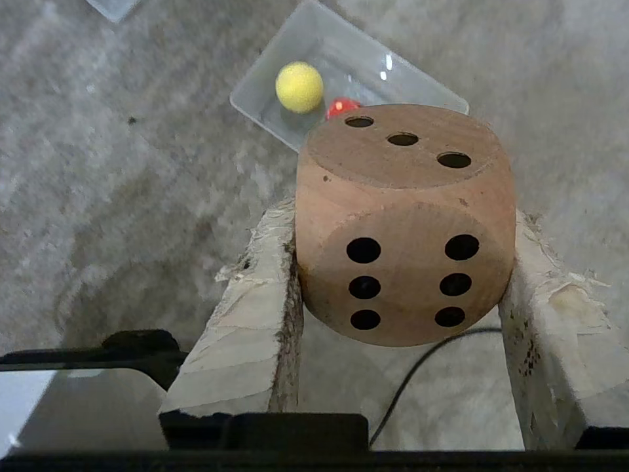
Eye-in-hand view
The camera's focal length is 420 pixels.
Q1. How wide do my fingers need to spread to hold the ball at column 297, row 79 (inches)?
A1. 2.5in.

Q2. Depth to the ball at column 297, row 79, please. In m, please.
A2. 0.561m.

